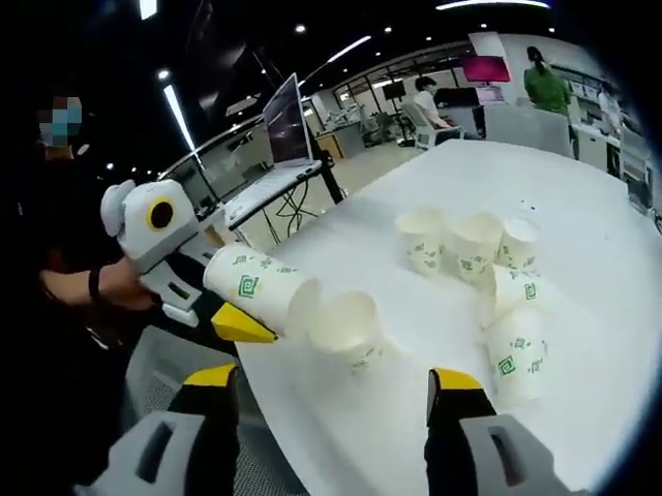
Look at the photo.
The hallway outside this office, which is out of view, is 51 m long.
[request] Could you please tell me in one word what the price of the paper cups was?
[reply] Unknown
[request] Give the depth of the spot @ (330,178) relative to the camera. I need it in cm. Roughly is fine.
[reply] 66 cm
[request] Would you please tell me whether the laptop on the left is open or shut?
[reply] The laptop is open.
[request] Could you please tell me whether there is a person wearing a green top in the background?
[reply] Yes, there is.
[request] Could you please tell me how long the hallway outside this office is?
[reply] It is 51 m.
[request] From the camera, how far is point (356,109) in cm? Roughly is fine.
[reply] 421 cm
